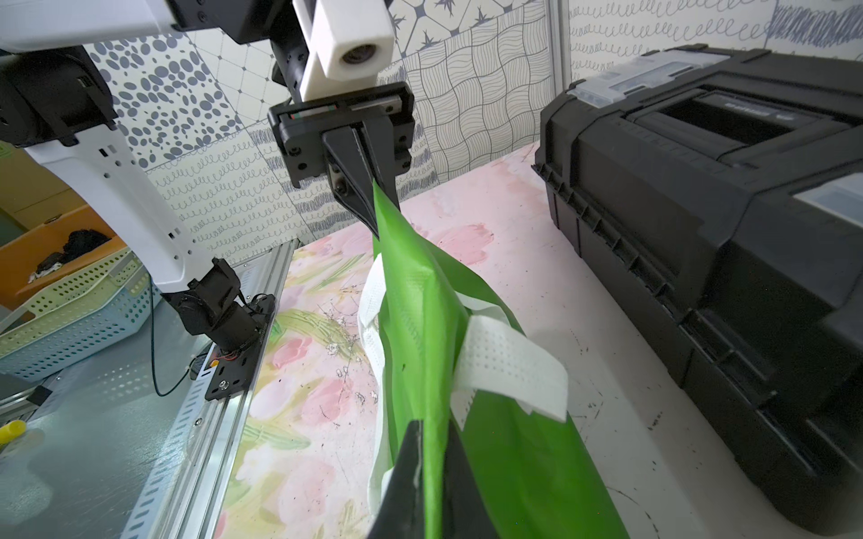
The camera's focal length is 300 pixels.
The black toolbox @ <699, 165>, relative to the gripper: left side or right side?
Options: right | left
right
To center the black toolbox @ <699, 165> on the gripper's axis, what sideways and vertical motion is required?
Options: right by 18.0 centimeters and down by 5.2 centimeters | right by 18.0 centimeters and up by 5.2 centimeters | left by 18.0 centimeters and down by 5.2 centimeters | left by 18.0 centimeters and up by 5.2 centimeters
right by 18.0 centimeters and up by 5.2 centimeters
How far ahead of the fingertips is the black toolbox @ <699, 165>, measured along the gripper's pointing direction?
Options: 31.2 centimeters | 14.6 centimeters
14.6 centimeters
